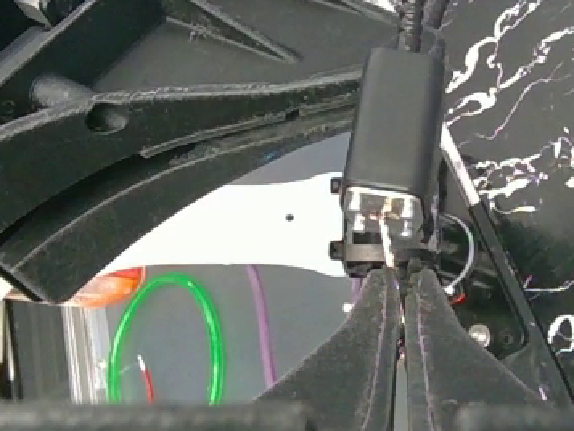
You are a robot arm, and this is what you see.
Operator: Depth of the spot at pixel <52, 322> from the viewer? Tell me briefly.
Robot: Measured from the camera, the spot at pixel <52, 322> is 2450 mm away.
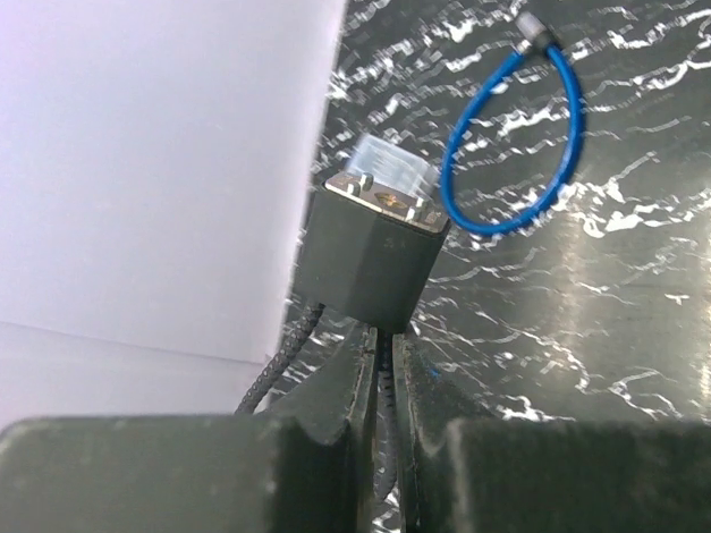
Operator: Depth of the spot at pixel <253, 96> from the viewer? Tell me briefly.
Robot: Measured from the camera, the spot at pixel <253, 96> is 800 mm away.
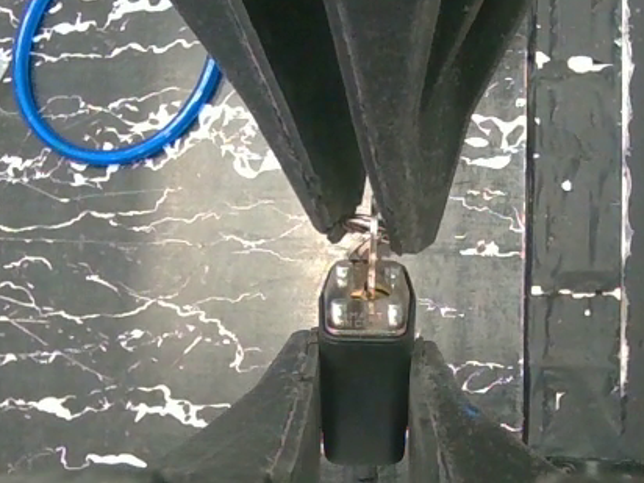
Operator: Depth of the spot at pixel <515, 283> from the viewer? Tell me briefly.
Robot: Measured from the camera, the spot at pixel <515, 283> is 463 mm away.
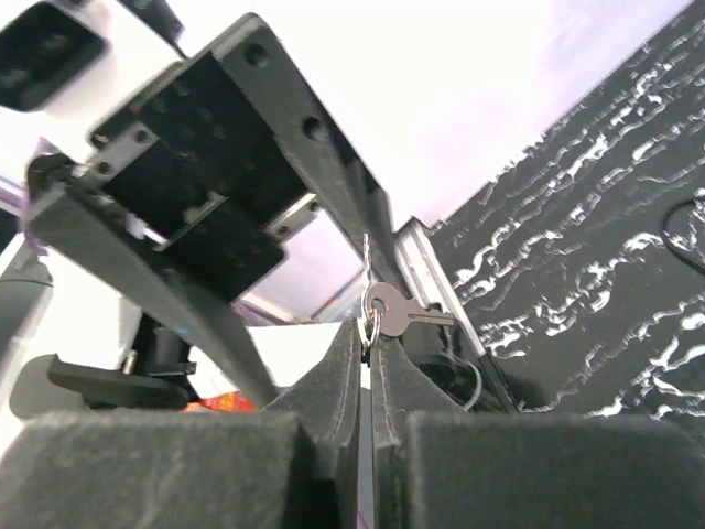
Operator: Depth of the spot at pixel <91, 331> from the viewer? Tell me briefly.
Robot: Measured from the camera, the spot at pixel <91, 331> is 357 mm away.
